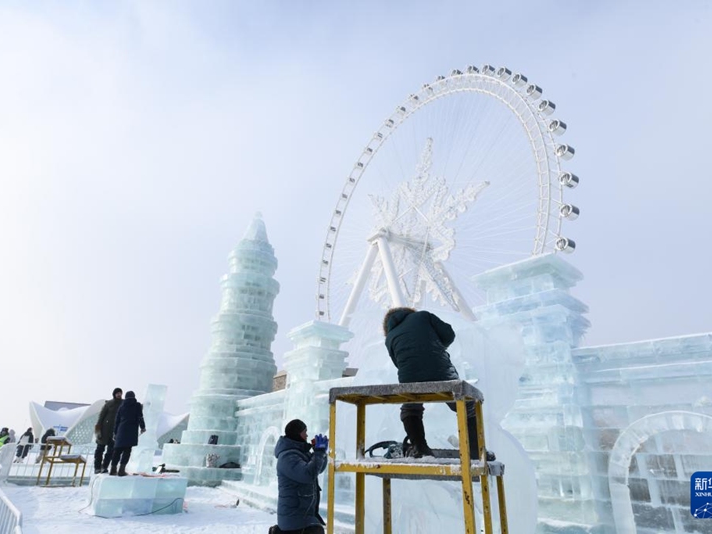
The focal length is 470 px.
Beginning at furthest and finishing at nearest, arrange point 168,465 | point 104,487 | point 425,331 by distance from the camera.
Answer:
point 168,465
point 104,487
point 425,331

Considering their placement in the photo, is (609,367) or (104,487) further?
(104,487)

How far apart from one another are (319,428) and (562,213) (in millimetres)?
7496

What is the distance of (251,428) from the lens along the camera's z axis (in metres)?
15.2

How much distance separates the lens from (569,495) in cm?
541

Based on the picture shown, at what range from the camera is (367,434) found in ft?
17.2

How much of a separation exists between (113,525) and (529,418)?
20.7ft

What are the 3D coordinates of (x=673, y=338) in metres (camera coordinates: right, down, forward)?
(3.46, 0.78, 5.13)

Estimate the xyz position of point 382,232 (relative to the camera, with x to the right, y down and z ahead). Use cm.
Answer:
(110, -142, 1943)

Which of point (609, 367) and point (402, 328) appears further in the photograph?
point (609, 367)

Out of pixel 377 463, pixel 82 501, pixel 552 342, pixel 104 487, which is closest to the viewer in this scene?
pixel 377 463

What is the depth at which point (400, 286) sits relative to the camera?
18543 millimetres

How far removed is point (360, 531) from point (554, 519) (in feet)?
10.5

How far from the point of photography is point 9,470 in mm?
12432

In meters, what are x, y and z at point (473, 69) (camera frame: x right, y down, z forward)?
(3.93, -6.59, 15.71)

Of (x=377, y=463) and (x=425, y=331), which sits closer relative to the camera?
(x=377, y=463)

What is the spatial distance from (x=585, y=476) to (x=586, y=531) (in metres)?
0.57

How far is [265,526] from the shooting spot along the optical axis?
747 centimetres

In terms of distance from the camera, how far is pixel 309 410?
10.4 meters

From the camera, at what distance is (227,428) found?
54.0ft

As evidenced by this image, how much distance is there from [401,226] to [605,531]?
15.0 meters

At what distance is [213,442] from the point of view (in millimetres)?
16014

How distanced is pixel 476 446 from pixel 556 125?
36.5 ft
